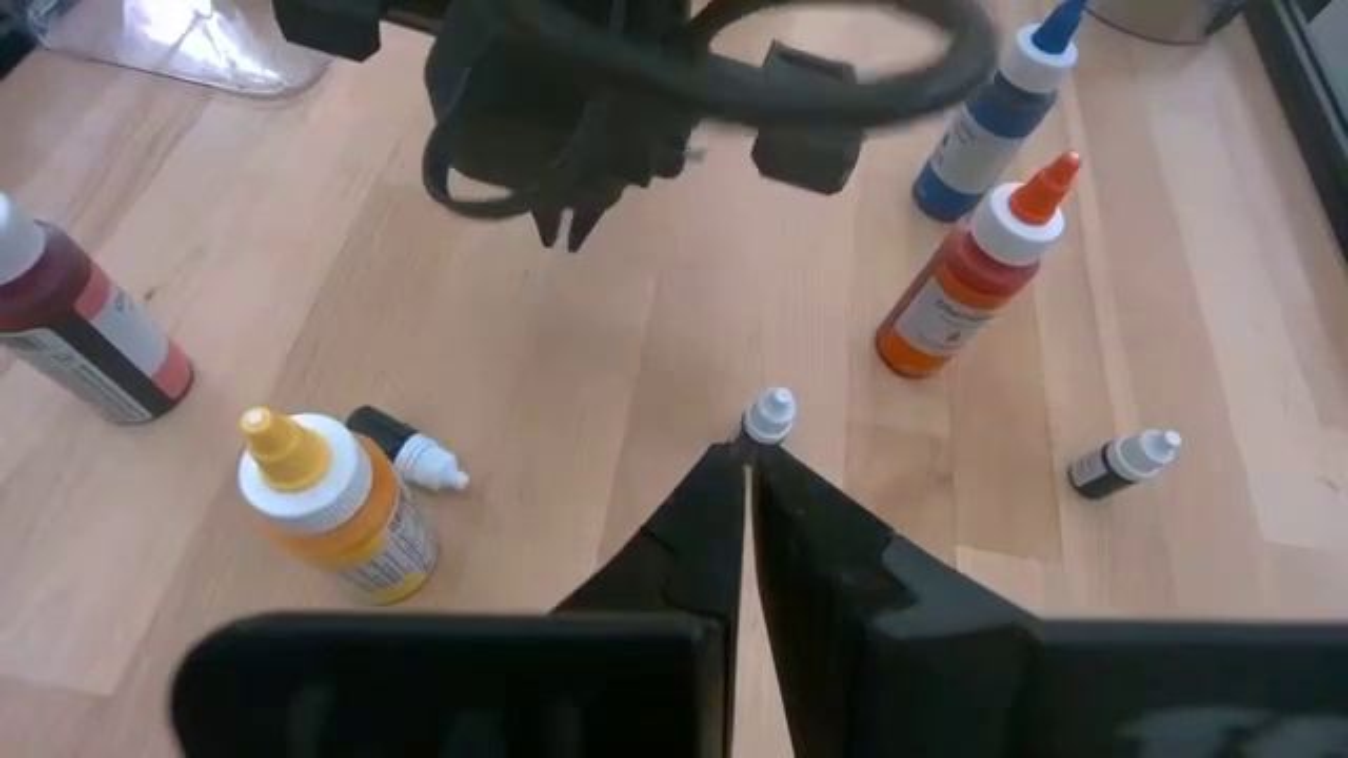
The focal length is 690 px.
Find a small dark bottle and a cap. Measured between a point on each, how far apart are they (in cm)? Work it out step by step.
Small dark bottle: at (1134, 455), depth ≈ 26.7 cm
Cap: at (769, 417), depth ≈ 25.0 cm
Difference across the image ≈ 14.7 cm
Depth difference = 26.7 − 25.0 = 1.7 cm
Total distance = √(difference across the image² + depth difference²) = √(14.7² + 1.7²) = 14.8 cm
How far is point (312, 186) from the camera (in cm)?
31.8
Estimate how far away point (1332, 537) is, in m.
0.300
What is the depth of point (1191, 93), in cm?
44.7
